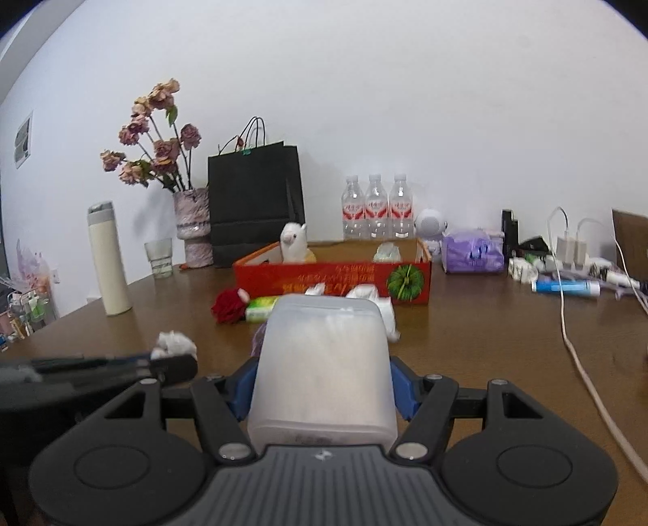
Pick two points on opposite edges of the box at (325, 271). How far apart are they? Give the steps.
Actual size ~ 31.4 cm
Opposite edges: (234, 271), (431, 271)
Size in pixels = 431 - 234 = 197 px
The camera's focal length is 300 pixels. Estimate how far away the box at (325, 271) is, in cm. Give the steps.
Depth = focal length * actual size / size in pixels = 300 * 31.4 / 197 = 47.8 cm
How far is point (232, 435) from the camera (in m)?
0.061
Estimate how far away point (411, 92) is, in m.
0.654
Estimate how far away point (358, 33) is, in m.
0.619
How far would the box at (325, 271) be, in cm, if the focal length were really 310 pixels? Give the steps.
Depth = focal length * actual size / size in pixels = 310 * 31.4 / 197 = 49.4 cm
